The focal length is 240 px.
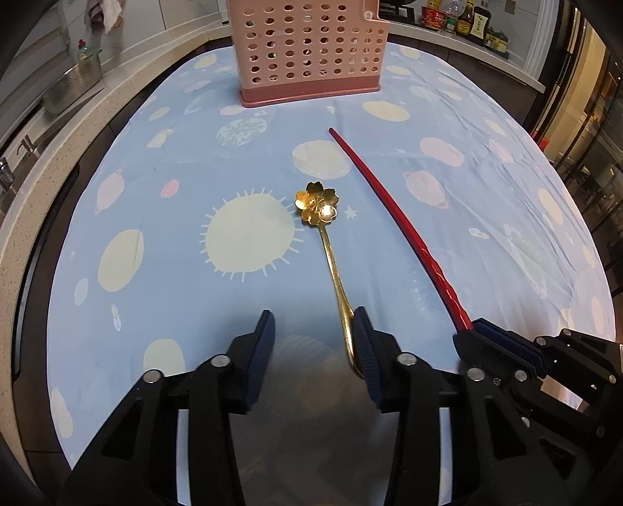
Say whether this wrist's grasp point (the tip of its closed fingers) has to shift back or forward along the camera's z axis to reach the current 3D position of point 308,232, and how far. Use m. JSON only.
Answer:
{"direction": "forward", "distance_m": 0.021}

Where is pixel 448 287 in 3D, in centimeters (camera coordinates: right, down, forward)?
(8.6, 2.2, 13.3)

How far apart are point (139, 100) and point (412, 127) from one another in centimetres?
46.6

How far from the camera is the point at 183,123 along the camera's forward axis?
0.22 m

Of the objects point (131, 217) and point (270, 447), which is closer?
point (270, 447)

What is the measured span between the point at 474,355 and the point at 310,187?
0.14 metres

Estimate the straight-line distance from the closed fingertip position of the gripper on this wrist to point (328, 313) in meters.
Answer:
0.01

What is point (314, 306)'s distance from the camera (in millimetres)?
129

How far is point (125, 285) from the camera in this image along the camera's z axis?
13.2 cm

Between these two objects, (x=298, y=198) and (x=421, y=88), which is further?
(x=421, y=88)

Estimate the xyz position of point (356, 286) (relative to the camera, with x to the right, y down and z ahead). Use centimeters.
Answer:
(2.5, 1.9, 13.5)

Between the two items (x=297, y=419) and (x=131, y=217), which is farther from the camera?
(x=131, y=217)

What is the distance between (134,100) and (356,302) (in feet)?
1.60

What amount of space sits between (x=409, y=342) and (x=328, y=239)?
0.258ft

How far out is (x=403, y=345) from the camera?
11.8 centimetres

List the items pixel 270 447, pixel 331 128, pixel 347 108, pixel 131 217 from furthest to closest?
pixel 347 108 → pixel 331 128 → pixel 131 217 → pixel 270 447

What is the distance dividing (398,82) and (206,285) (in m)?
0.37

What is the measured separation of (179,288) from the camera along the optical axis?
133 mm

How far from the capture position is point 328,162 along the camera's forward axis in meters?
0.18

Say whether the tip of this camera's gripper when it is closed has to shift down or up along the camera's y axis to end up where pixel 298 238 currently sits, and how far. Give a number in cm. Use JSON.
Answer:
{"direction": "up", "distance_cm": 4.3}

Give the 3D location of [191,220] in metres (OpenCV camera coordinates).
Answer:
(-0.087, -0.023, 0.157)

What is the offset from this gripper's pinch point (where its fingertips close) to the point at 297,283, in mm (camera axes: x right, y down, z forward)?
(-8, -17, 5)

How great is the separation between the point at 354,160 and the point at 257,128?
102 millimetres

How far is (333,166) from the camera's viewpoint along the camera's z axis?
0.591 feet

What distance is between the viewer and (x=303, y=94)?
0.24 metres

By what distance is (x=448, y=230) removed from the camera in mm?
153

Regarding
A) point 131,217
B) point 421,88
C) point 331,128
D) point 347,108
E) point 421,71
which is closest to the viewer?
point 131,217
